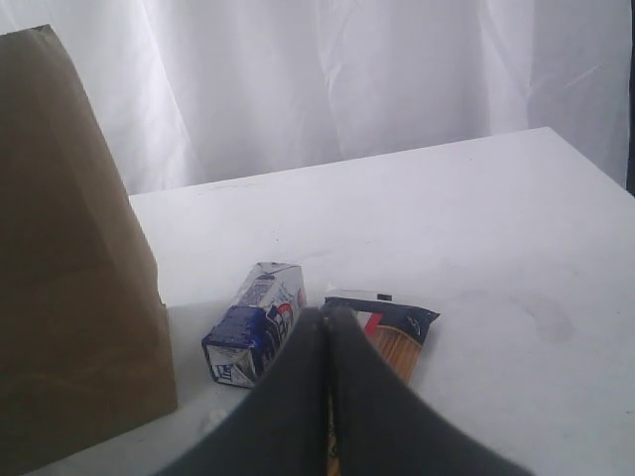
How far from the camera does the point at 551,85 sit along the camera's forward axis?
71.4 cm

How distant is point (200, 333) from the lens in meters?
0.438

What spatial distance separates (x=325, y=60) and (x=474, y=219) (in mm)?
360

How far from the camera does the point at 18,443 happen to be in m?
0.333

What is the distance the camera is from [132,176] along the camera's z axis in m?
0.882

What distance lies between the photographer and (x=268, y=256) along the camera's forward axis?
0.535 meters

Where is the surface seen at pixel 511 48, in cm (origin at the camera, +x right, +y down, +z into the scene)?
(27.6, -24.0, 69.8)

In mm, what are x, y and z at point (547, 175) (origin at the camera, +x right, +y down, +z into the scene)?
(267, -49, 570)

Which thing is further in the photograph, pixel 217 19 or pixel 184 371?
pixel 217 19

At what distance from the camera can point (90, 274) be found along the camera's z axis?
0.294 meters

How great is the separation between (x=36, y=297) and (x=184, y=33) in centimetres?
54.7

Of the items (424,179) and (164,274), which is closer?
(164,274)

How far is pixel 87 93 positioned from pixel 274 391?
85.9 centimetres

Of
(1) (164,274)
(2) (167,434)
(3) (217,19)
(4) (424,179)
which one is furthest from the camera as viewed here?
(3) (217,19)

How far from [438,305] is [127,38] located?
631 mm

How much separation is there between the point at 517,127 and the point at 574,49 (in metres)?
0.128

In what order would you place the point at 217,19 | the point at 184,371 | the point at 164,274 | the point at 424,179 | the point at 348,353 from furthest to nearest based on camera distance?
the point at 217,19 → the point at 424,179 → the point at 164,274 → the point at 184,371 → the point at 348,353

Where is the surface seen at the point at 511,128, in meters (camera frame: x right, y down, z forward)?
(0.299, -0.136, 0.753)

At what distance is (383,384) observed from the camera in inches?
3.21

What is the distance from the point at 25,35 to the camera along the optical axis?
0.234 m

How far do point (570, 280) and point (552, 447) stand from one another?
0.162m

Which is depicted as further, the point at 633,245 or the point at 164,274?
the point at 164,274

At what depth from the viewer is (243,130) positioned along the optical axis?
79.9 centimetres
